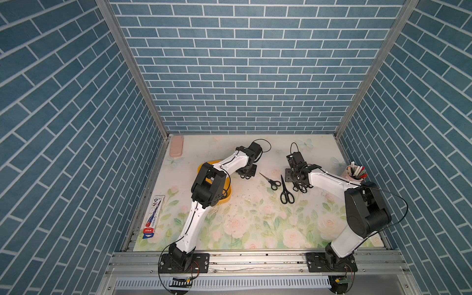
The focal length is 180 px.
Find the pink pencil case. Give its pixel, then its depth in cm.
(176, 146), 113.6 cm
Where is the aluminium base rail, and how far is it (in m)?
(236, 273), 0.735 m
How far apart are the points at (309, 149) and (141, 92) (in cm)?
104.6
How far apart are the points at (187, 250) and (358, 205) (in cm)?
56.6
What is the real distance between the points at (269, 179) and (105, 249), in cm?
78.3
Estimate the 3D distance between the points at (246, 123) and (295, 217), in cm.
64.4
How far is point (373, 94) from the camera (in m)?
0.945
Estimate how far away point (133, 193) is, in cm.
91.2
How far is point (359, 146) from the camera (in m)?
1.059
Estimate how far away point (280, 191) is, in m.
0.972
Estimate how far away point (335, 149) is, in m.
1.176
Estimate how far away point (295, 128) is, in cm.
124.3
